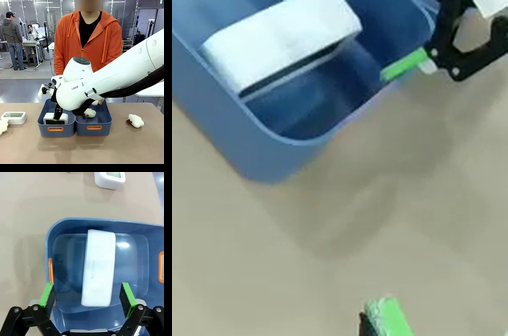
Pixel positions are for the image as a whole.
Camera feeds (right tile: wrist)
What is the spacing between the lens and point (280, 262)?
501 mm

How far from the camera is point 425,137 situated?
602 millimetres

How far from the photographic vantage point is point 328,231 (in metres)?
0.53

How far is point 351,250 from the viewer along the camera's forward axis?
1.731 ft

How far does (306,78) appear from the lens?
0.57 m

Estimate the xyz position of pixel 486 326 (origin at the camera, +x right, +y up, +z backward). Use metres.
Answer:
(0.136, -0.140, -0.547)

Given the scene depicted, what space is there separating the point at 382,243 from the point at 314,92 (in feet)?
0.48

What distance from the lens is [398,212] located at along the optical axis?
0.56 m

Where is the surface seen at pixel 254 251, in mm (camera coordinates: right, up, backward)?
(-67, -67, -496)

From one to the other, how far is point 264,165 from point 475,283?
226mm

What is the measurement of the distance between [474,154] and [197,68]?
0.30m

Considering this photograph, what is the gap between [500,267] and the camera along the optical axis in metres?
0.58

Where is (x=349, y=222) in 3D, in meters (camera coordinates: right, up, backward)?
(0.009, -0.046, -0.538)

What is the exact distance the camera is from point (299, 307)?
49.2 cm

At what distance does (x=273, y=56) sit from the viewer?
47.4cm
